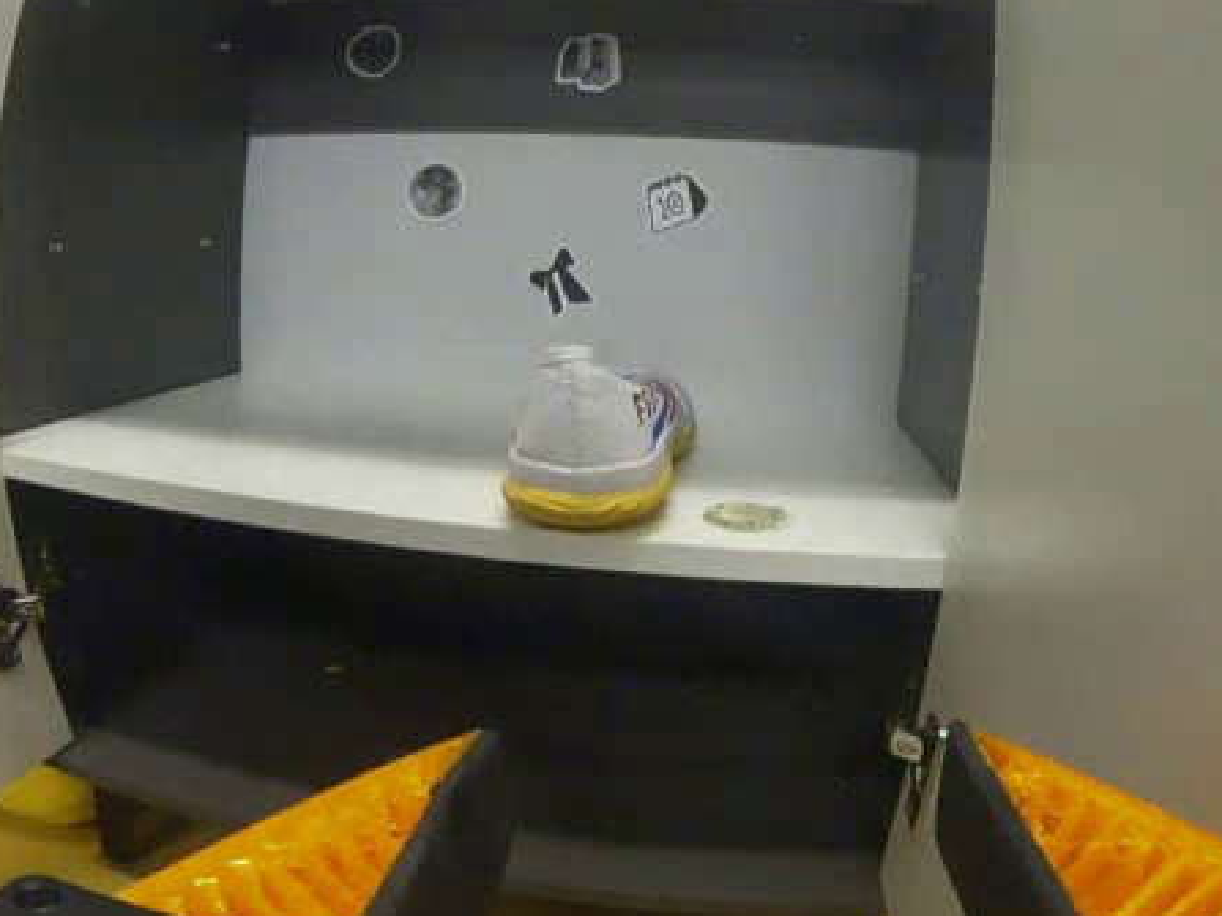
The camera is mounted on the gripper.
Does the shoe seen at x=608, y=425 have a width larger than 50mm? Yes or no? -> yes
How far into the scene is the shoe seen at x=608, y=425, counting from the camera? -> Somewhere near 0.335m.
